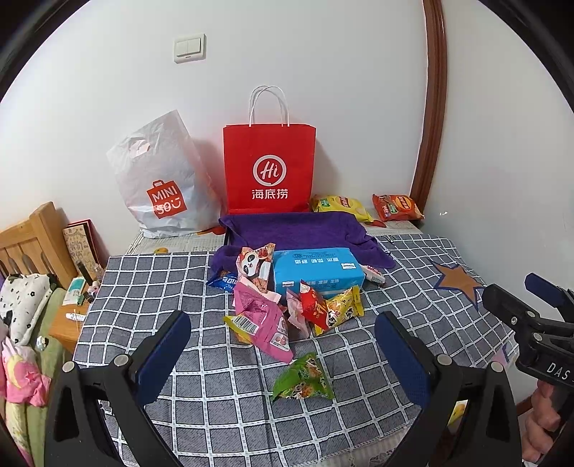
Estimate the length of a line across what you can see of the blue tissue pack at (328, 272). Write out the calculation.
True span ≈ 15.2 cm
Edge pixels: (273, 276), (362, 271)
Span in the image = √((362 − 273)² + (276 − 271)²) = 89 px
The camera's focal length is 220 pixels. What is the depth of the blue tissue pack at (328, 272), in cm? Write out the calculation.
Depth = focal length × true span / span in the image = 220 × 15.2 / 89 = 37.6 cm
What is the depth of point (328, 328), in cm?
31.5
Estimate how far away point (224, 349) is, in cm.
27.9
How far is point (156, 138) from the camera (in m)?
0.37
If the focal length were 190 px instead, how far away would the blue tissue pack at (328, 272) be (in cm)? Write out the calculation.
Depth = focal length × true span / span in the image = 190 × 15.2 / 89 = 32.4 cm
